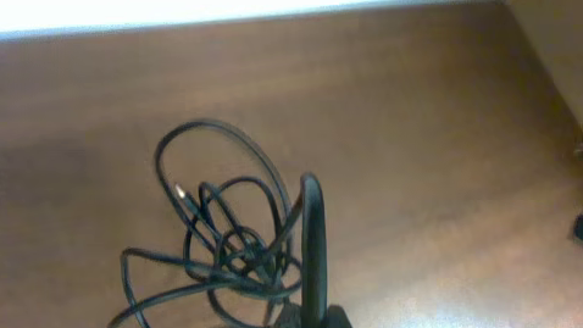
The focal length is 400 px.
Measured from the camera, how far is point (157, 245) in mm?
475

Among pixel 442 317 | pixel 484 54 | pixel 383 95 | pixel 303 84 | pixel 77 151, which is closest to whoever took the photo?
pixel 77 151

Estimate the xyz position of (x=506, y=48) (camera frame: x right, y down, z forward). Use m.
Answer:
(0.463, -0.249, 0.829)

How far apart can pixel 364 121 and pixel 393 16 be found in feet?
0.84

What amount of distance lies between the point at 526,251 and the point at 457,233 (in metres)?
0.14

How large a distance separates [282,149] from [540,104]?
1.914 ft

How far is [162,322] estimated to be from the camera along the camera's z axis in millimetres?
444

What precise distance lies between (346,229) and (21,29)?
1.622 feet

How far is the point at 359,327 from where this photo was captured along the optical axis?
1.644ft

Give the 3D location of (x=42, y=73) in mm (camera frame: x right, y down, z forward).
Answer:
(-310, -112, 521)

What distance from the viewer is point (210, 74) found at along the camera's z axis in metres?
0.59

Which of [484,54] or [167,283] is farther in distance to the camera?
[484,54]

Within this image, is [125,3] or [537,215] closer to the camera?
[125,3]

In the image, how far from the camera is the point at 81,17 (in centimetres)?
54.7

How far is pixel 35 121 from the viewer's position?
49.5 centimetres

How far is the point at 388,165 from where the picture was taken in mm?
617

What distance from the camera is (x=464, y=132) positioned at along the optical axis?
0.69 meters

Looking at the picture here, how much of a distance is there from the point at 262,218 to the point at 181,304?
143 millimetres

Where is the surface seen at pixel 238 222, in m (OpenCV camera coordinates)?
(-0.067, 0.076, 0.514)

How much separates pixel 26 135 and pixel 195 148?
19.1 cm

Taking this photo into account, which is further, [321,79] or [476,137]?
[476,137]

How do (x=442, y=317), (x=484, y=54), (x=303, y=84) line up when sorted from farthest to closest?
1. (x=484, y=54)
2. (x=303, y=84)
3. (x=442, y=317)

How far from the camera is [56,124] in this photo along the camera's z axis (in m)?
0.50
